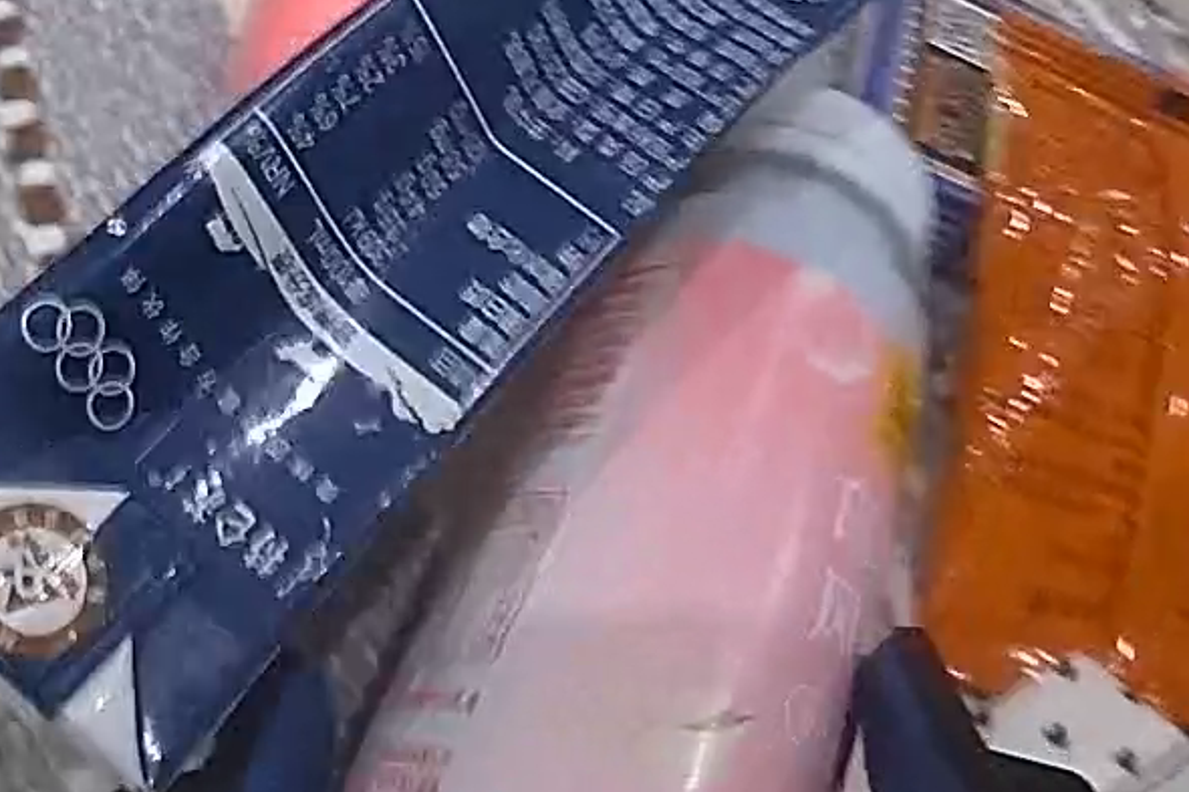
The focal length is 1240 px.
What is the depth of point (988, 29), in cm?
21.4
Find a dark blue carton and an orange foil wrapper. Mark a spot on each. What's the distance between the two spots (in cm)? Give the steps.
Dark blue carton: at (383, 260), depth ≈ 10.7 cm
Orange foil wrapper: at (1149, 402), depth ≈ 17.7 cm
Offset in the image plane ≈ 10.3 cm
Depth offset = 17.7 − 10.7 = 7.0 cm
Distance = √(offset in the image plane² + depth offset²) = √(10.3² + 7.0²) = 12.5 cm
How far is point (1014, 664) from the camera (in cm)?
16.3
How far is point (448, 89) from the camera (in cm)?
11.1
